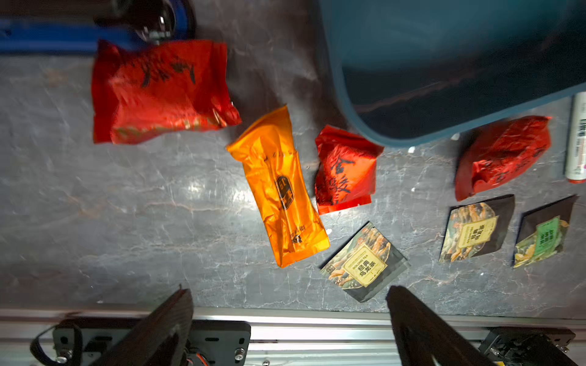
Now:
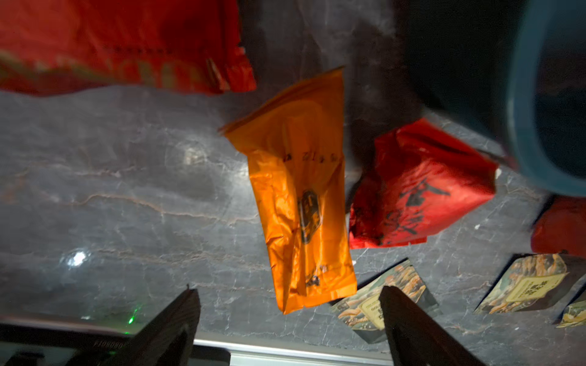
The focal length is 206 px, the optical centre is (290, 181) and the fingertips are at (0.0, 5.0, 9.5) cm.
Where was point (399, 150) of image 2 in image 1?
[324, 143]
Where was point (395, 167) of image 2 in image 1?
[324, 153]
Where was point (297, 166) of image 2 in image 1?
[271, 162]
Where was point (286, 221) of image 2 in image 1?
[274, 202]
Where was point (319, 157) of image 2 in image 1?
[282, 154]
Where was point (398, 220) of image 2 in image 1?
[335, 184]
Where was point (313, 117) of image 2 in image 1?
[274, 132]
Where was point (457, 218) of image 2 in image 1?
[371, 178]
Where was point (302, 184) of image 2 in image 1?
[276, 172]
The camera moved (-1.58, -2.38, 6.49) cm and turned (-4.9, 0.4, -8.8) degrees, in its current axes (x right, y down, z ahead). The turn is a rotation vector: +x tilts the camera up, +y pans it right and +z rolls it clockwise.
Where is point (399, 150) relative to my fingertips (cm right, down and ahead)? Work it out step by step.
Match in image 1: (324, 143)
Lens distortion: small
Without the rotation = (324, 143) rotated by (4.9, -0.4, 8.8) degrees = (330, 130)
Shift in x = 330 − 399 = -69 px
Pixels from centre = 330 − 290 = 40 px
Depth = (focal length × move right − pixels from centre × move ahead) ÷ shift = (206 × (-1.58) − 40 × 6.49) ÷ (-69) = (-325.48 − 259.6) ÷ (-69) = -585.08 ÷ (-69) = 8.5 cm
Right of the camera = (x − centre x) × depth ÷ focal length = (399 − 290) × 8.5 ÷ 206 = 4.5 cm
Down from the camera = (y − centre y) × depth ÷ focal length = (150 − 181) × 8.5 ÷ 206 = -1.3 cm
From the fingertips = (right, down, depth) − fingertips = (4.5, -1.3, 8.5) − (0.0, 5.0, 9.5) = (4.5, -6.3, -1.0) cm
If I closed now, would that point be between the fingertips? no
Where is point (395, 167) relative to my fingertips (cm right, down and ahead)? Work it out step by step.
Match in image 1: (324, 153)
Lens distortion: small
Without the rotation = (324, 153) rotated by (4.9, -0.4, 8.8) degrees = (328, 140)
Shift in x = 328 − 395 = -67 px
Pixels from centre = 328 − 290 = 38 px
Depth = (focal length × move right − pixels from centre × move ahead) ÷ shift = (206 × (-1.58) − 38 × 6.49) ÷ (-67) = (-325.48 − 246.62) ÷ (-67) = -572.1 ÷ (-67) = 8.5 cm
Right of the camera = (x − centre x) × depth ÷ focal length = (395 − 290) × 8.5 ÷ 206 = 4.3 cm
Down from the camera = (y − centre y) × depth ÷ focal length = (167 − 181) × 8.5 ÷ 206 = -0.6 cm
From the fingertips = (right, down, depth) − fingertips = (4.3, -0.6, 8.5) − (0.0, 5.0, 9.5) = (4.3, -5.6, -1.0) cm
If I closed now, would that point be between the fingertips? no
